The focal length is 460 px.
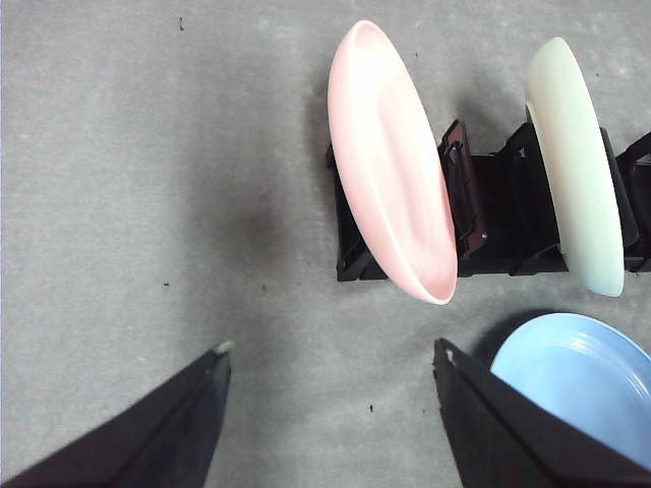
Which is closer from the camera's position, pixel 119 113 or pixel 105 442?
pixel 105 442

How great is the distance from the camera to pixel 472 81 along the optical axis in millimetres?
497

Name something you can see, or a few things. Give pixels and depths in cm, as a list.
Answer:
- rack (499, 214): 42.3 cm
- pale green plate (575, 162): 28.6 cm
- blue plate (581, 377): 39.9 cm

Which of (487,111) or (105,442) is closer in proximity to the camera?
(105,442)

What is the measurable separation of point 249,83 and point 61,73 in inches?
6.24

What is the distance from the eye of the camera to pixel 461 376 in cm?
9.8

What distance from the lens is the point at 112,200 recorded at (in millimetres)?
368

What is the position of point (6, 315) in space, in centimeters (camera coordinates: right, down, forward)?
(-22.8, 5.0, 32.4)

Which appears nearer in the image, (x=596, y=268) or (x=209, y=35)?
(x=596, y=268)

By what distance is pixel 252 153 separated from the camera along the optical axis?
41.0 cm

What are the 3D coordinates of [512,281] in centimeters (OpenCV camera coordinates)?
(16.4, 3.4, 42.5)

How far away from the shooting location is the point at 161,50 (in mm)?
426

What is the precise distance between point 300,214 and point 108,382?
193 mm

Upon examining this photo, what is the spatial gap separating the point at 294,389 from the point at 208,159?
20.6cm

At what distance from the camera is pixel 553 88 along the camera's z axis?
30.0cm

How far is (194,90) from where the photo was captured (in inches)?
16.49

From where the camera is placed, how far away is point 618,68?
1.820 ft

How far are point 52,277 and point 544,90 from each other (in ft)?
1.212
